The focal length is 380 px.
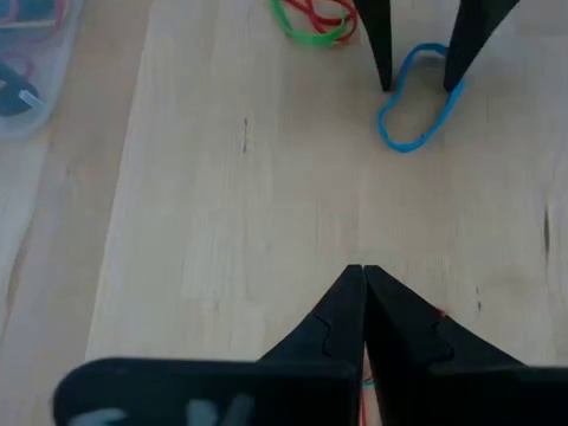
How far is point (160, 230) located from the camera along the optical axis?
218 millimetres

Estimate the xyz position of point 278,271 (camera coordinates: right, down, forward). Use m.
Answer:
(-0.002, 0.031, 0.201)

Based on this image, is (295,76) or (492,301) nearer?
(492,301)

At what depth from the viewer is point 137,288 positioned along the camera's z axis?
0.210 meters

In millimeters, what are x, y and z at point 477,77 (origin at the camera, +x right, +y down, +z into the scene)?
(114, -80, 217)

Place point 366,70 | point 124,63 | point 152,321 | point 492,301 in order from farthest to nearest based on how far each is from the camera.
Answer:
point 124,63 → point 366,70 → point 152,321 → point 492,301

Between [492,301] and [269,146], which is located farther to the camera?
[269,146]

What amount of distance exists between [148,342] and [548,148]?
9.33 inches

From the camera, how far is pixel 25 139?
25.0 centimetres

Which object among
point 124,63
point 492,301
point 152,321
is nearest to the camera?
point 492,301

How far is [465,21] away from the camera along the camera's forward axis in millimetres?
187

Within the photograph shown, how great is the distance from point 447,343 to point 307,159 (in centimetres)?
16.6

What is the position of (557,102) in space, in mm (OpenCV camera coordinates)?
(156, -63, 205)

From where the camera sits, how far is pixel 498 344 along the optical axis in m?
0.174

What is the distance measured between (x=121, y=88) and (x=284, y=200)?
0.431 ft

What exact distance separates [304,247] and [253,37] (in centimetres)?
14.2

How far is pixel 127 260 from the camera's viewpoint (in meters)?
0.216

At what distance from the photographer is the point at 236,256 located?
207mm

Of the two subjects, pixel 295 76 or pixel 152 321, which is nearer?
pixel 152 321

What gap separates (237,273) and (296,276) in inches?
1.24

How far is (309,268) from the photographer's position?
0.653ft

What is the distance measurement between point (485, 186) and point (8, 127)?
0.289 metres

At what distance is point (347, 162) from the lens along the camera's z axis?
0.700ft
